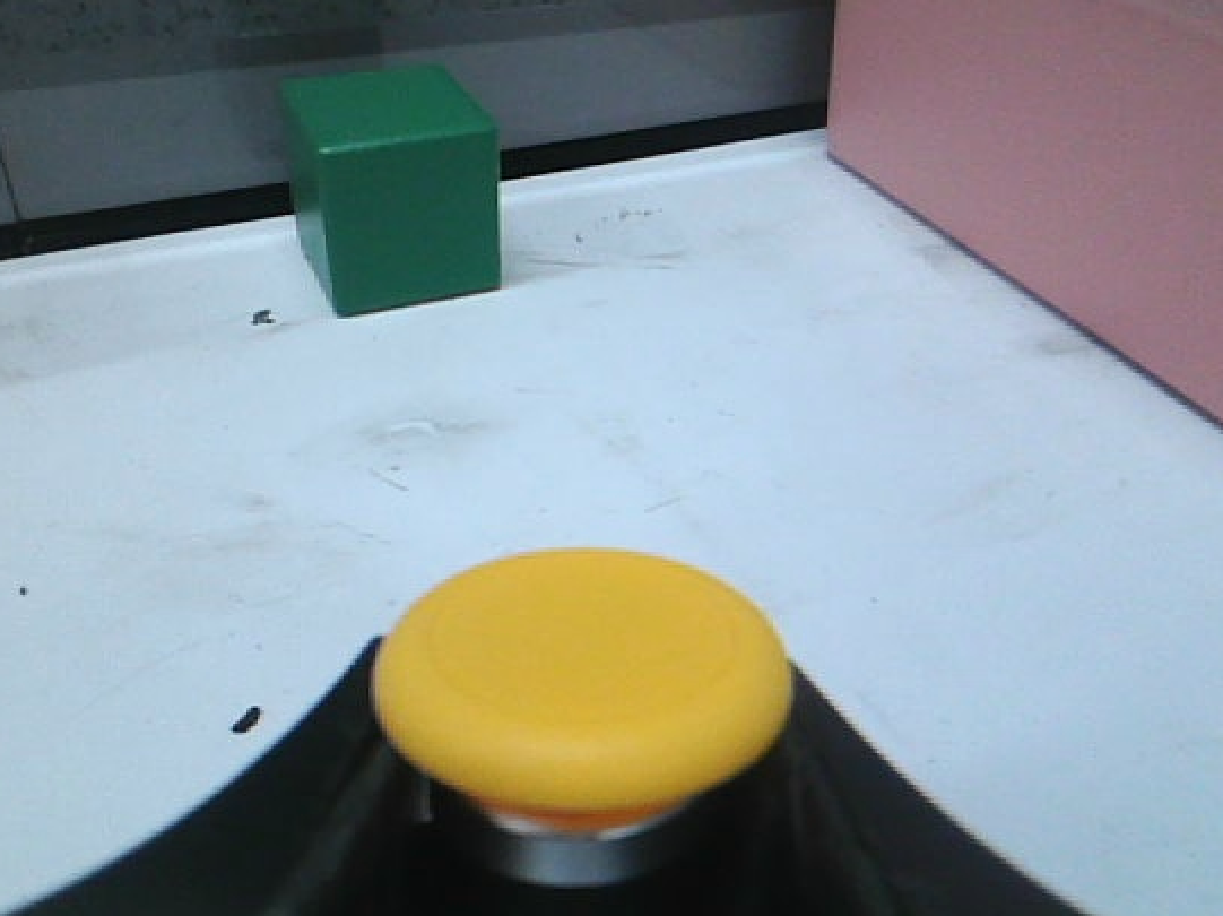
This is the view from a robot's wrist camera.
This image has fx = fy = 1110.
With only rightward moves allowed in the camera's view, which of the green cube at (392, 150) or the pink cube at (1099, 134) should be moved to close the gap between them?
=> the green cube
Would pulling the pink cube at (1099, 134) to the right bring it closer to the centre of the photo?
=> no
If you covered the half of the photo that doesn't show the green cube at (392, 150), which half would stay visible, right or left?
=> left
